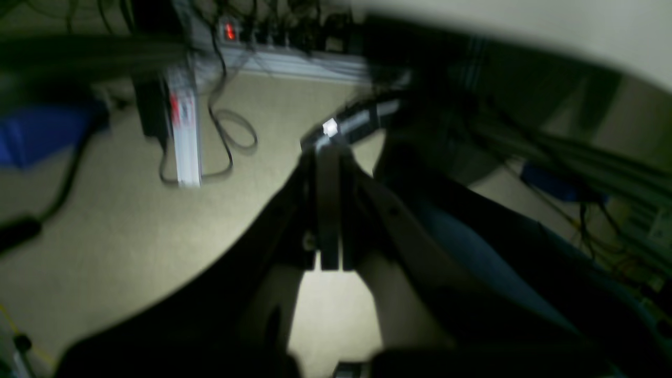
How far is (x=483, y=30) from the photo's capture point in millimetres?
169

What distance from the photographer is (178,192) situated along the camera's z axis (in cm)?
74.6

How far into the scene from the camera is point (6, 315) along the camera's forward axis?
2.501ft

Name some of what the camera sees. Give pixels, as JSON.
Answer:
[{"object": "white power strip", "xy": [181, 137]}, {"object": "beige floor", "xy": [105, 237]}]

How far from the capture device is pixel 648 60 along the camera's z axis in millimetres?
198

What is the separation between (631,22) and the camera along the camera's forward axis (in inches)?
6.93

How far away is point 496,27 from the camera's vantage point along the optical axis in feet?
0.554

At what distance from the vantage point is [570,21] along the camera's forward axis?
17.1cm
